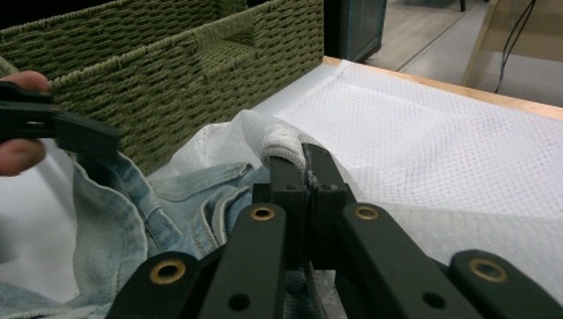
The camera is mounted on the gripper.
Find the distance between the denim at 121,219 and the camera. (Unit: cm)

Depth: 20.9 cm.

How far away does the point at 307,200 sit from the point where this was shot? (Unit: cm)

Around 8.7 cm.

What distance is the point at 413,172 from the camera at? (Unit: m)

It's 0.274 m away.

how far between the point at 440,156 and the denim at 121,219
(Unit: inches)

That's roughly 11.4 in.

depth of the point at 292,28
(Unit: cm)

39.3 cm or so.

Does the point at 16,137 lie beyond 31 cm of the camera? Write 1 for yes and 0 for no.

0

